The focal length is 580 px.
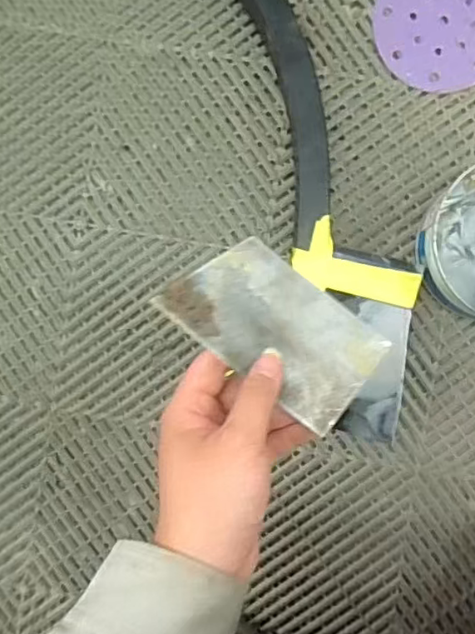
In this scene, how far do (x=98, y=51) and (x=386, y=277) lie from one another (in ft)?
1.230

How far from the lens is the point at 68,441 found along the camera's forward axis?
62.4cm

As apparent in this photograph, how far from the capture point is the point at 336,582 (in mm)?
603

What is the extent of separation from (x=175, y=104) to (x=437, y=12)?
28.3cm

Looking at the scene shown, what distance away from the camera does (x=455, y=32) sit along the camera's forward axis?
0.591m

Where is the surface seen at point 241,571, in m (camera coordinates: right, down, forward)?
(0.002, 0.130, 0.296)

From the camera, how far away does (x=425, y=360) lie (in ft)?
1.982

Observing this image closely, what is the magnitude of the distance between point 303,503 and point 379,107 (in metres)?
0.423

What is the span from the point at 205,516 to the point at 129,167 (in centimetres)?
42.4

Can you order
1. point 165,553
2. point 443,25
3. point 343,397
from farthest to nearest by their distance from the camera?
point 443,25, point 343,397, point 165,553

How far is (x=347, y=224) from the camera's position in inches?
24.01

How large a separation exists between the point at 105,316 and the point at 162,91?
0.793 ft

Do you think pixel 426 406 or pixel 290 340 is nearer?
pixel 290 340

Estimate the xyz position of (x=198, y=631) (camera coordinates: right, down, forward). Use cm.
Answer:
(-1.9, 15.2, 27.9)

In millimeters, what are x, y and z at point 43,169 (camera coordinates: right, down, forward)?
(-199, -152, 622)

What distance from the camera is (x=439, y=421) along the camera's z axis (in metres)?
0.604

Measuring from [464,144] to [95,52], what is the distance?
395mm

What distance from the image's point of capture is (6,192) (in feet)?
2.045

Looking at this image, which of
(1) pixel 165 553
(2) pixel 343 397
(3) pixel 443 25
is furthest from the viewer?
(3) pixel 443 25

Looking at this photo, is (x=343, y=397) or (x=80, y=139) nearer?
(x=343, y=397)

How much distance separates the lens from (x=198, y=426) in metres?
0.327

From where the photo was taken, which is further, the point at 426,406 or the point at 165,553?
the point at 426,406

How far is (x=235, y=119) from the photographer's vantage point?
617mm
